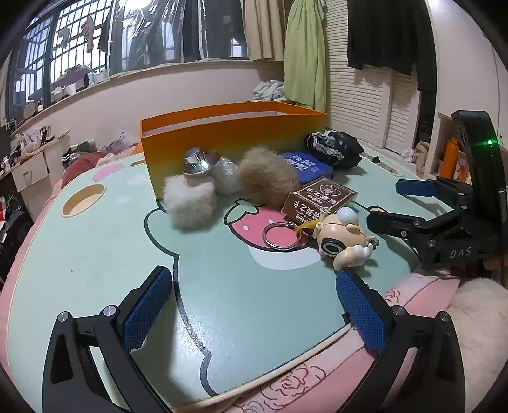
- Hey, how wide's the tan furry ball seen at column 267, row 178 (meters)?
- Maybe 0.050m.
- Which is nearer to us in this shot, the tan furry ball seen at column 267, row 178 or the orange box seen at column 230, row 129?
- The tan furry ball is in front.
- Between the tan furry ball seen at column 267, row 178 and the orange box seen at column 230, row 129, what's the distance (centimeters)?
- I get 7.0cm.
